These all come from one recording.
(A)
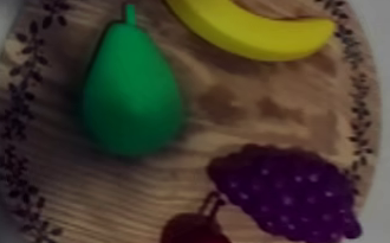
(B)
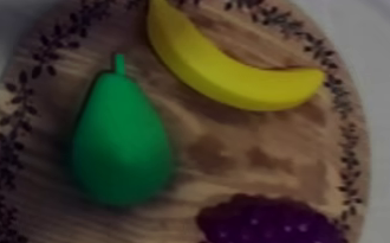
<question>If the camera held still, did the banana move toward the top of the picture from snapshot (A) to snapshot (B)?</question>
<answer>no</answer>
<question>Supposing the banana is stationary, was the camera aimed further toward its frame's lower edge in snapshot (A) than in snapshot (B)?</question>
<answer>yes</answer>
